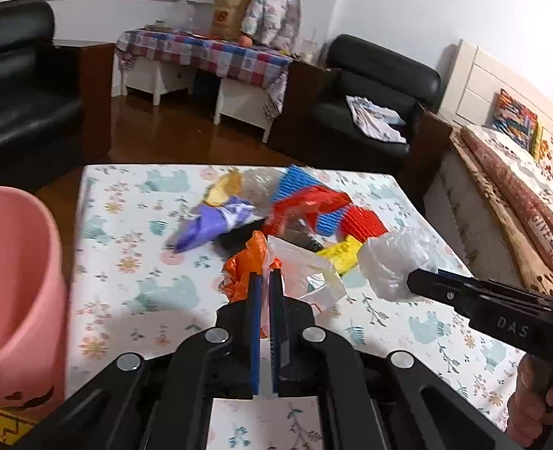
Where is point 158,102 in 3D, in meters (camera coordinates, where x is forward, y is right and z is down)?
(1.813, -0.854, -0.882)

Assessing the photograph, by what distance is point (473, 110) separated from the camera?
150.3 cm

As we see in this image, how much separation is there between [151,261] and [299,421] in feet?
0.63

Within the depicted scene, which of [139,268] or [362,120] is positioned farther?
[362,120]

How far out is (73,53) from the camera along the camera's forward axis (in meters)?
0.75

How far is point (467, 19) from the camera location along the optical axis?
4.204 ft

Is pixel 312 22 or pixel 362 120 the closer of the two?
pixel 362 120

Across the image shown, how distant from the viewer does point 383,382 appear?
0.07 m

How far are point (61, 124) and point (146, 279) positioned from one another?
99.1cm

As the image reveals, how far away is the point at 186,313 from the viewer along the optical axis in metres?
0.23

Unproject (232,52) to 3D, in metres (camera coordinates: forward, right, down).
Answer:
(1.392, -0.243, -0.976)

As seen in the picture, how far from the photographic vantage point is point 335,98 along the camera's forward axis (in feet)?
5.10

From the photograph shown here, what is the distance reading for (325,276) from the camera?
16.1 cm

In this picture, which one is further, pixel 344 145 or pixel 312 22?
pixel 312 22

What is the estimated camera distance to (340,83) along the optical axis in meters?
1.65

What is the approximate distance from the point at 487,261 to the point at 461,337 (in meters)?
0.54

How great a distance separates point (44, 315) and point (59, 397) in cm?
13.8

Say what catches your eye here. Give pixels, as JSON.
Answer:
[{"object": "orange-tied bag", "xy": [246, 264]}]
